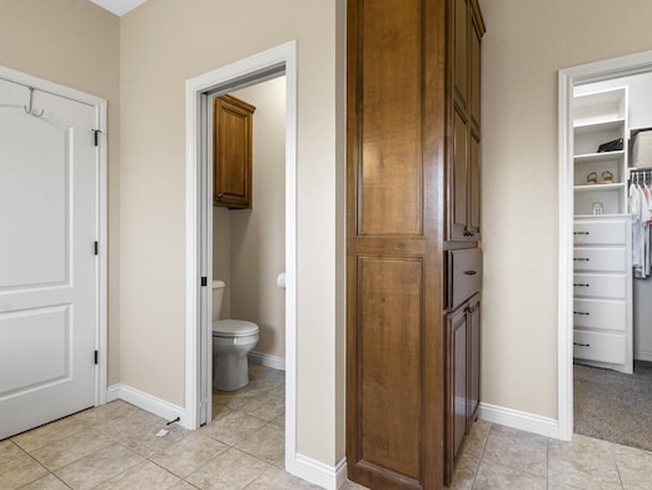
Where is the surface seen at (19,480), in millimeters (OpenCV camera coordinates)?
(-1450, 1118, 1799)

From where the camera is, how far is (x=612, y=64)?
71.2 inches

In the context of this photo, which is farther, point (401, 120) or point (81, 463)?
point (81, 463)

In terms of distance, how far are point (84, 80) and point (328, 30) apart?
1.87m

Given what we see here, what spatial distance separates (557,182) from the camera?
1.97 meters

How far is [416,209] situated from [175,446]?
1838 mm

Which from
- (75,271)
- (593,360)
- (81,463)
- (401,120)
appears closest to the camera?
(401,120)

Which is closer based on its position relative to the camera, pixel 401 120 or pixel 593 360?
pixel 401 120

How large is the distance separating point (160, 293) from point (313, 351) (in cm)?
126

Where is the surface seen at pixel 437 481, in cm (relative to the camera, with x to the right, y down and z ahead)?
(45, 96, 144)

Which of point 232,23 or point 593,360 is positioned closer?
point 232,23

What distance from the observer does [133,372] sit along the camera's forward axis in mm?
2636

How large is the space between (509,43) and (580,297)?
229cm

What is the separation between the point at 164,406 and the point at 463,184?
2268 mm

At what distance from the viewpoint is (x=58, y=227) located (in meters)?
2.40

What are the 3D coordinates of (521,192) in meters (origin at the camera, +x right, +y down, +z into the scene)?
(1.16, -0.31, 2.09)

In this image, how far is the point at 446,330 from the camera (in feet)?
4.81

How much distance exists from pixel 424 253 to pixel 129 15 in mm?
2747

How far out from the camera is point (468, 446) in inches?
76.6

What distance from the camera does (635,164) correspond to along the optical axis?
3268mm

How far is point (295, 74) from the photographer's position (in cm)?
178

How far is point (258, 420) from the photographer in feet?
7.68

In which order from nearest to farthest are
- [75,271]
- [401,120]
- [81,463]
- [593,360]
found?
[401,120], [81,463], [75,271], [593,360]
